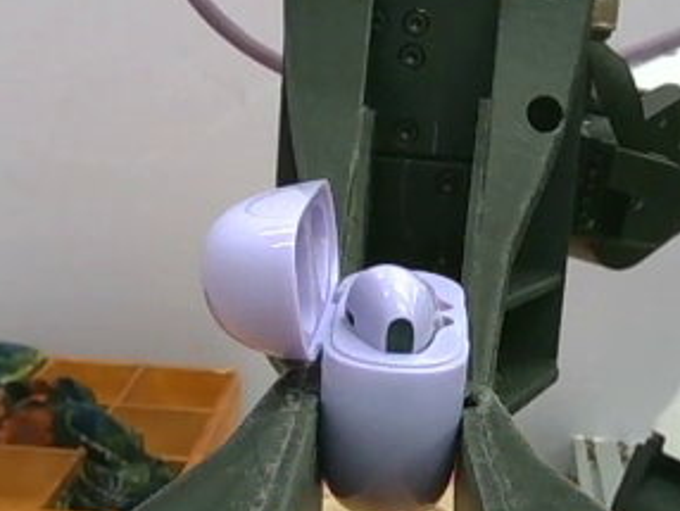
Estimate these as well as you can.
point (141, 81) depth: 0.841 m
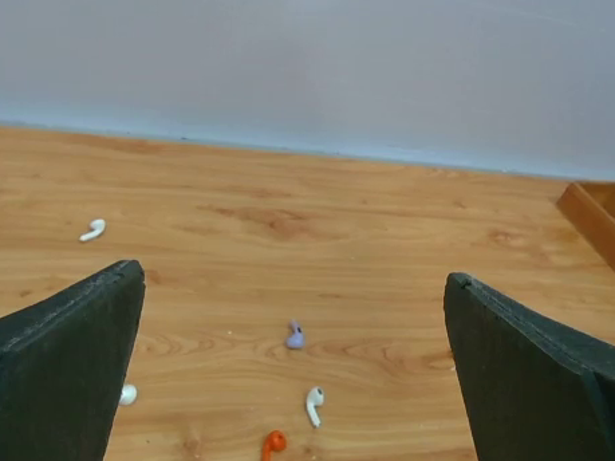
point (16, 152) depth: 0.604 m
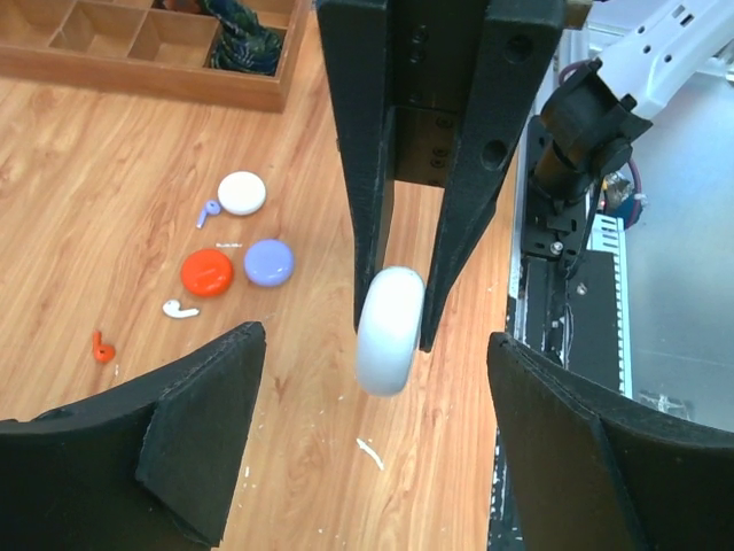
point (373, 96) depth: 0.143 m
